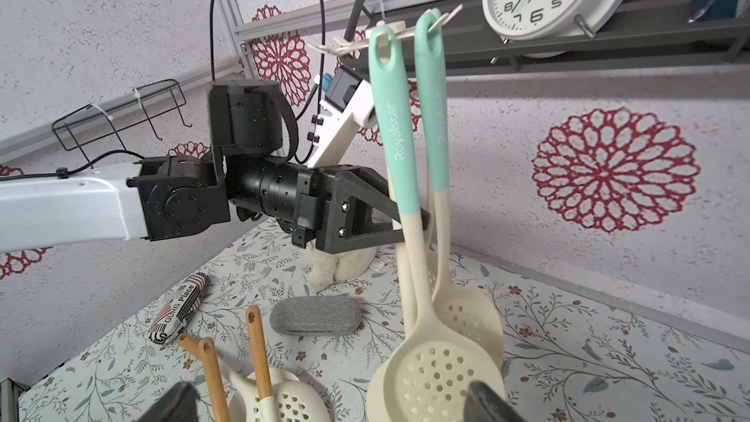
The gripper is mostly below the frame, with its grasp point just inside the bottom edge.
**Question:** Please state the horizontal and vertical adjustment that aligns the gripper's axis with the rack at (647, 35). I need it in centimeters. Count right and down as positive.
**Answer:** (25.0, -9.4)

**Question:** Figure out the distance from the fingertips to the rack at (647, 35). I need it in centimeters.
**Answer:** 35.1

